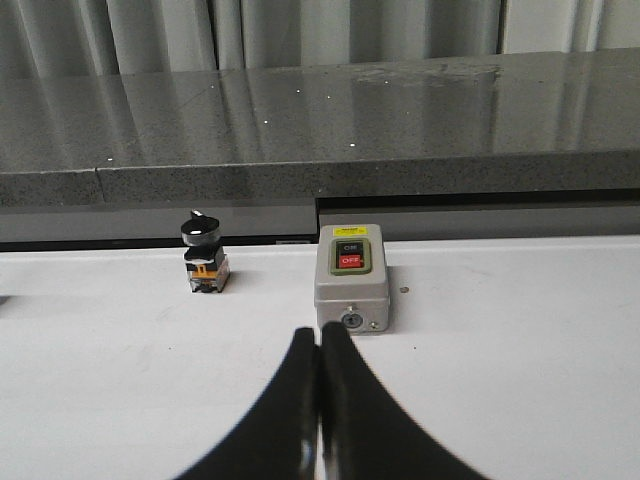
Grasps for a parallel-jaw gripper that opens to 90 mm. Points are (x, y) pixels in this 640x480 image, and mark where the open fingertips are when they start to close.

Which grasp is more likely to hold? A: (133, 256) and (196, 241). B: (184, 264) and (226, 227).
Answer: B

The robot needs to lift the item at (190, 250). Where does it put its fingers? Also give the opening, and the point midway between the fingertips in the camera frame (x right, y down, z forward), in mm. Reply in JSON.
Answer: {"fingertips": [[172, 251], [234, 239]], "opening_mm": 56, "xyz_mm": [-104, 16, 454]}

